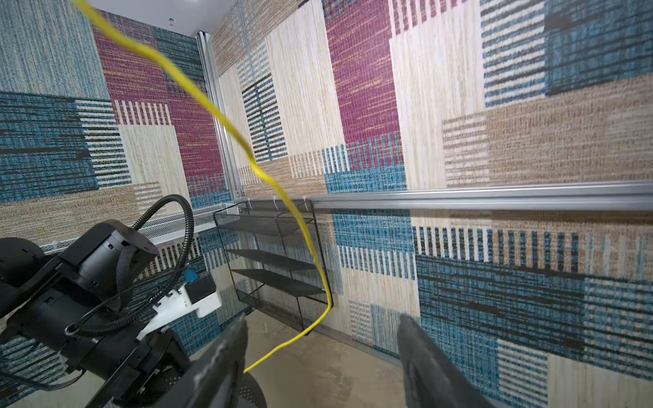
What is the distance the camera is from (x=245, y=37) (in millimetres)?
672

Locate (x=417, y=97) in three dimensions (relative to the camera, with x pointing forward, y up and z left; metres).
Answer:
(0.428, 0.182, -0.176)

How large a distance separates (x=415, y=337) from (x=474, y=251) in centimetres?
44.1

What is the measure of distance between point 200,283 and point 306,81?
478mm

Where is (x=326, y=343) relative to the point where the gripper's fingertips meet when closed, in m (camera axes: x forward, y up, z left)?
(0.552, -0.323, -0.010)

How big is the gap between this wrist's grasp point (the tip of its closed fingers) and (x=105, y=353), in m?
0.30

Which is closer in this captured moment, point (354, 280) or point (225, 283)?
point (354, 280)

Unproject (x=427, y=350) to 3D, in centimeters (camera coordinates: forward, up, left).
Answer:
(7.3, -4.5, -3.3)

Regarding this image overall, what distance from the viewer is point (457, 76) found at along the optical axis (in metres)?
0.38

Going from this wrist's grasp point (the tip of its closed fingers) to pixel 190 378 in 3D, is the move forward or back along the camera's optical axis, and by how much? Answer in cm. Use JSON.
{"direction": "back", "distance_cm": 3.1}

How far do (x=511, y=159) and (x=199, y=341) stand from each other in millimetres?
974

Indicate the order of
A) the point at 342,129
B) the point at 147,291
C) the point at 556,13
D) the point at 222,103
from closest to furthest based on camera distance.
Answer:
the point at 556,13 < the point at 342,129 < the point at 147,291 < the point at 222,103

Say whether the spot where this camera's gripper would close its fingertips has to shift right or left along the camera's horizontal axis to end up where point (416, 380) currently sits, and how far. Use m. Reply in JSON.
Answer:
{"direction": "right", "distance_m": 0.034}

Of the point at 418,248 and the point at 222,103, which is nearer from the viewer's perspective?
the point at 418,248

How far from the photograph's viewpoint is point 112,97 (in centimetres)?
62.3

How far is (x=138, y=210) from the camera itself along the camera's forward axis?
2.180 ft

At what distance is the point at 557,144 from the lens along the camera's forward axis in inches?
13.09

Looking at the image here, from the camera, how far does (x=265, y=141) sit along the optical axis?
722 millimetres

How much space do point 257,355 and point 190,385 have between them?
702 mm

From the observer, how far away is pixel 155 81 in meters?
0.70

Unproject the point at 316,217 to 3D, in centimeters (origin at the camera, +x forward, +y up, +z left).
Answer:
(67.1, -4.5, 1.8)

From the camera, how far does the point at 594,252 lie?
0.34m

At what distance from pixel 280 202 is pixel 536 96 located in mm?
576

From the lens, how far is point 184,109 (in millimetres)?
762

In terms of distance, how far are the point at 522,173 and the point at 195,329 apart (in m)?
0.96

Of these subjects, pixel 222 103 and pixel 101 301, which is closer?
pixel 101 301

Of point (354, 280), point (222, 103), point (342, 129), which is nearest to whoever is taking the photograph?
point (342, 129)
